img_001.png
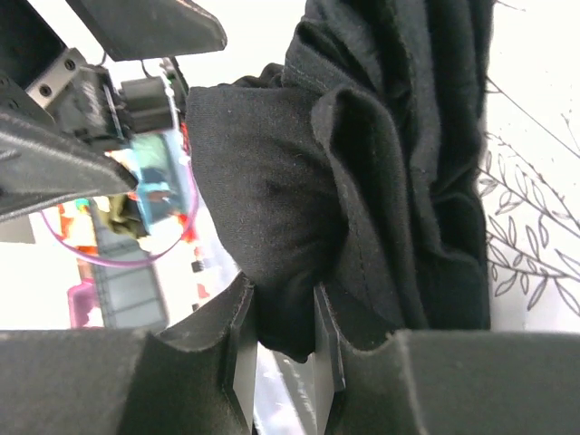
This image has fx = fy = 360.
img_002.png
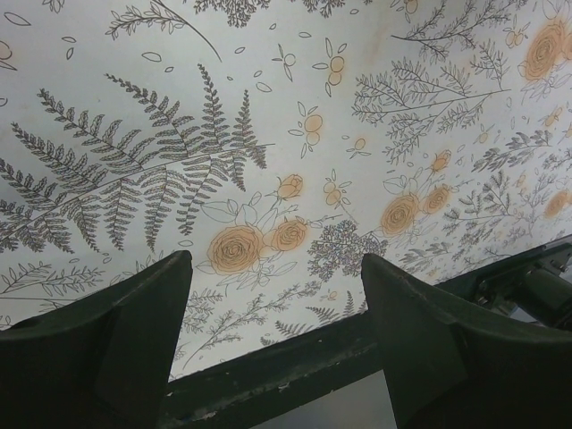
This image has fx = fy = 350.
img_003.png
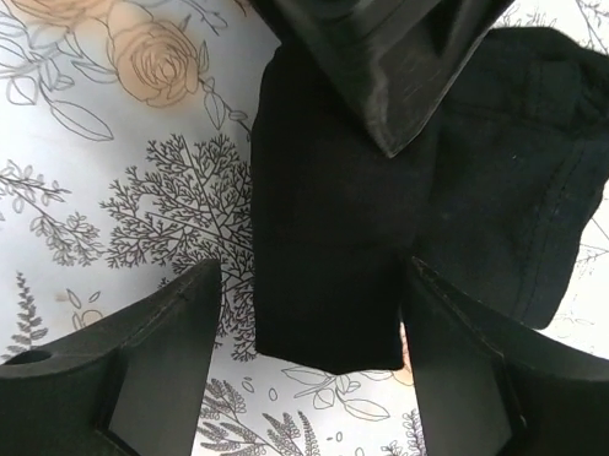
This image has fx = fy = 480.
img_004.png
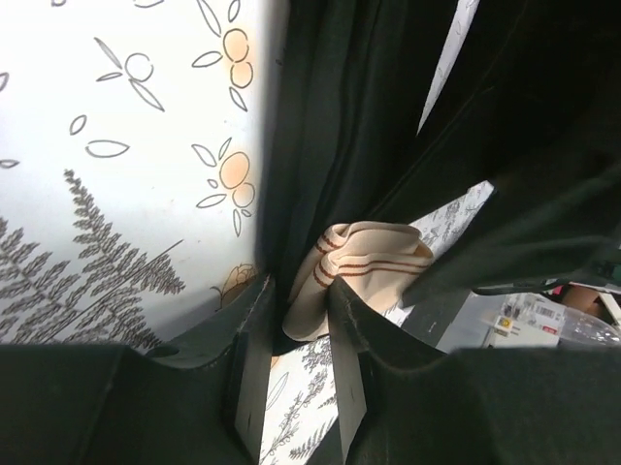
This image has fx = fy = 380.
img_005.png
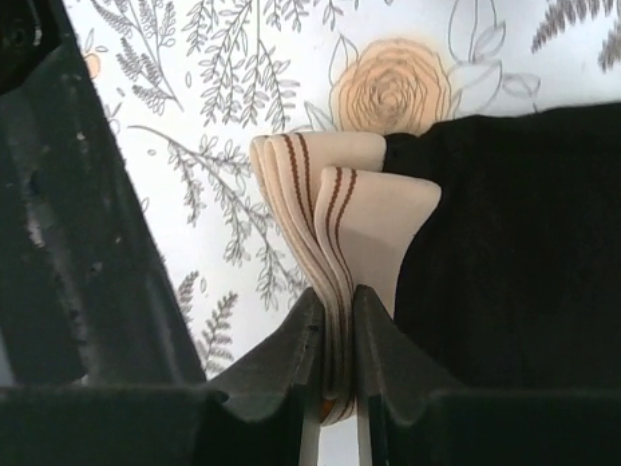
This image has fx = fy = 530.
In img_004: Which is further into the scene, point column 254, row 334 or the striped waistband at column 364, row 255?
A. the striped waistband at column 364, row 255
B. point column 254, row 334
A
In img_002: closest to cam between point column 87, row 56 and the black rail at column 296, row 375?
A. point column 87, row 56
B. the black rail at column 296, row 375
A
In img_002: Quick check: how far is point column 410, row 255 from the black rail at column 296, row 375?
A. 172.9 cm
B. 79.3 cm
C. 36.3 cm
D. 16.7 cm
D
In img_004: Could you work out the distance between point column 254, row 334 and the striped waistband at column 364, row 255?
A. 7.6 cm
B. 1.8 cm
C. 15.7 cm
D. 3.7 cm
A
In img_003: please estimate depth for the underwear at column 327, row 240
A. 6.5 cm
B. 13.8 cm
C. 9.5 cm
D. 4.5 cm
B
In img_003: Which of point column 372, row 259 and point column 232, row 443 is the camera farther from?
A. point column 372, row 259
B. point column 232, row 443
B
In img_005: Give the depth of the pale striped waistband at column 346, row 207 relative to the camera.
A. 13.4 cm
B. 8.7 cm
A
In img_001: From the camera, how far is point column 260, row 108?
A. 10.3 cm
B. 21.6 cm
A
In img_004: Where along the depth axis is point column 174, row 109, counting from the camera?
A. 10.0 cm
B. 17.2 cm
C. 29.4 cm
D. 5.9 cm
A
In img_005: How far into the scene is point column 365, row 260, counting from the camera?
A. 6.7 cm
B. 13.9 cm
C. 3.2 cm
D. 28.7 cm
B
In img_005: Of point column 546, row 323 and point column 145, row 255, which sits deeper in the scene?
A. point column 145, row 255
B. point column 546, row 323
A
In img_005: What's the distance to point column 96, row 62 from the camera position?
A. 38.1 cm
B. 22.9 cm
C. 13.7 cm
B
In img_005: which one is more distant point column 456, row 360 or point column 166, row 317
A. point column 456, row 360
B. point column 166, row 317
B
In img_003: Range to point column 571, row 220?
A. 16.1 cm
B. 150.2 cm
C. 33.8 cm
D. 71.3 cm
A
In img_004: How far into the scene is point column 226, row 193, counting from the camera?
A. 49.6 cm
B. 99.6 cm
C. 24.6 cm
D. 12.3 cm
D
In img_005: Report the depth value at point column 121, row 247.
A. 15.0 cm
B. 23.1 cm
B
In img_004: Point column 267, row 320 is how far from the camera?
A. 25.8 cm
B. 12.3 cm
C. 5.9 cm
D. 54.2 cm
B
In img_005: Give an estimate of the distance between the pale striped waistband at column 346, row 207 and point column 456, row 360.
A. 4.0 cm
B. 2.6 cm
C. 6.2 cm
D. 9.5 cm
C
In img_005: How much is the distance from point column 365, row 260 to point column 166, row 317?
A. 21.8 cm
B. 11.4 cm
B
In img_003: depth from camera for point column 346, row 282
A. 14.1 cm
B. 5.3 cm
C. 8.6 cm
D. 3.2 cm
A
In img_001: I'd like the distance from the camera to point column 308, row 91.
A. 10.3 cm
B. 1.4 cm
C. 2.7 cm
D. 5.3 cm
A
